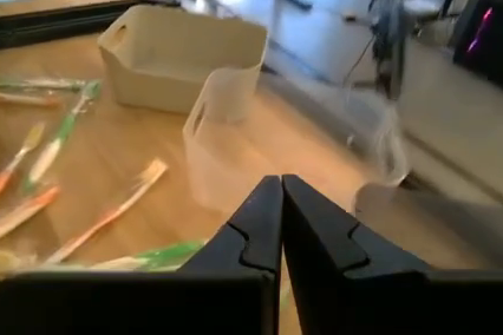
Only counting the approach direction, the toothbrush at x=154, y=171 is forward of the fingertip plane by 25 cm.
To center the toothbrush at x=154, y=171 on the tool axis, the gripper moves 11 cm to the left and 13 cm down.
